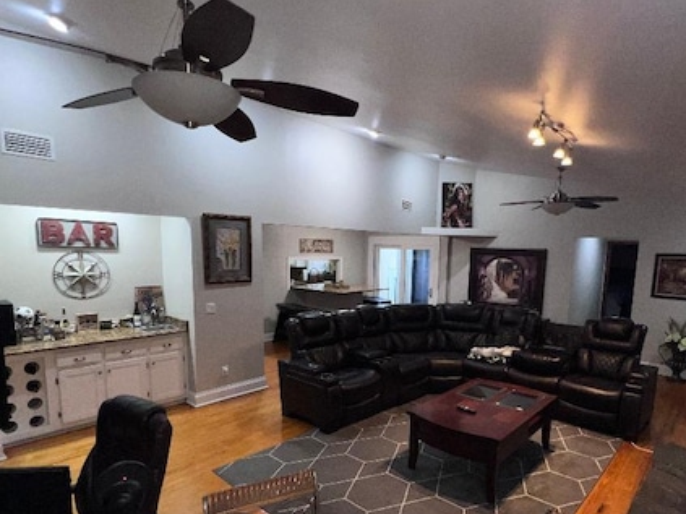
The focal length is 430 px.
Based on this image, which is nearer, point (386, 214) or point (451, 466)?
point (451, 466)

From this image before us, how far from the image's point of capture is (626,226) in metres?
6.46

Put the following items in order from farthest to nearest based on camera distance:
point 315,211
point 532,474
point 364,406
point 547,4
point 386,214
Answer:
point 386,214, point 315,211, point 364,406, point 532,474, point 547,4

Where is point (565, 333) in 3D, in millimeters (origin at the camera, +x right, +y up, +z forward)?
(2975, -1032, 5364)

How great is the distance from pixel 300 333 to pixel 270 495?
3372 mm

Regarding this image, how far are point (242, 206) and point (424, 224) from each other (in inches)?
151

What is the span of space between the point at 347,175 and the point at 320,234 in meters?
2.78

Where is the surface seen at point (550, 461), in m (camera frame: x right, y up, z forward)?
(1.90, -1.87, 3.54)

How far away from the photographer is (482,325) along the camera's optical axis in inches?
235

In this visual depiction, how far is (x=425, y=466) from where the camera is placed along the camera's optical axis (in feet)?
11.5

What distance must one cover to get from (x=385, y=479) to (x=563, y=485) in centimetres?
146

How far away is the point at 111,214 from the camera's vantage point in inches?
202

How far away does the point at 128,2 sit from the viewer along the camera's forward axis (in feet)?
8.52

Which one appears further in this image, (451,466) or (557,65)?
(451,466)

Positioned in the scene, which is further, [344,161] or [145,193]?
[344,161]

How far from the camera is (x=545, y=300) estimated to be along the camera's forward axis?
7214 millimetres

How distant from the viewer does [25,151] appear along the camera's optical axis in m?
3.87

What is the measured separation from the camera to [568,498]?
117 inches

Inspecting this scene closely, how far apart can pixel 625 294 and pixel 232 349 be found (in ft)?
24.9

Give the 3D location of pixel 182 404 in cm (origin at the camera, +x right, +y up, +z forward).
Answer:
(-187, -177, 499)

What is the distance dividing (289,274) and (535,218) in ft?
15.7

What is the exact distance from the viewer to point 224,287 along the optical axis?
5.18 m

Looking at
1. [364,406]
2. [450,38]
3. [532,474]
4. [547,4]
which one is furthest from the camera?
[364,406]
